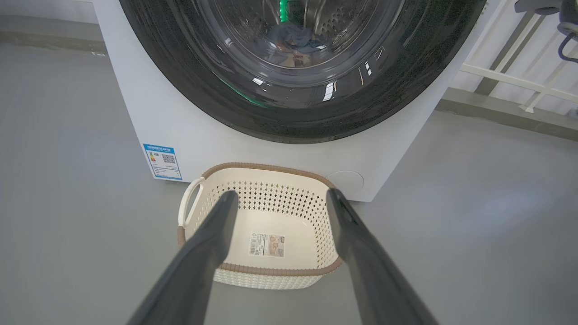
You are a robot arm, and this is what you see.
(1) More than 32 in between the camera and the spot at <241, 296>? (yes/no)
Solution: no
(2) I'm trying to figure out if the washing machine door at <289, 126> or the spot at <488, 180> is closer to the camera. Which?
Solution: the washing machine door at <289, 126>
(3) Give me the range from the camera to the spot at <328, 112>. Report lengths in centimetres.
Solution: 36.6 cm
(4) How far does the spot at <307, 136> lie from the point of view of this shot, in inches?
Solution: 15.4 in
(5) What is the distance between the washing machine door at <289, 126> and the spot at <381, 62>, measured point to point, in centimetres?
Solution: 17.2 cm
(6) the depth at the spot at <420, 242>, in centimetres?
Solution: 54.6 cm
